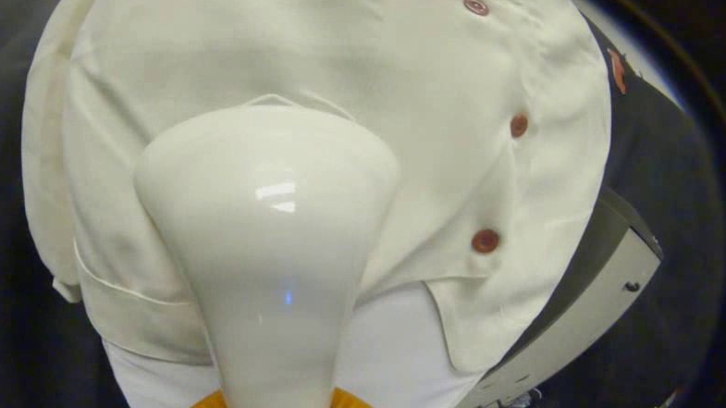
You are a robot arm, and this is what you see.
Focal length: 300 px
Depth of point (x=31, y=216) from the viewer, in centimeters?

10.3 centimeters

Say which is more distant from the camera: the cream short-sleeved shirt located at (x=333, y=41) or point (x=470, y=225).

Point (x=470, y=225)

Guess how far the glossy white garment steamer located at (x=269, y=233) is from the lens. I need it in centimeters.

9.1 centimeters

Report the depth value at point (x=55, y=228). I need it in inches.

4.2 inches

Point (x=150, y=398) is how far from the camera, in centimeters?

13.2 centimeters

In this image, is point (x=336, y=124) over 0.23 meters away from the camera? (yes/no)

No

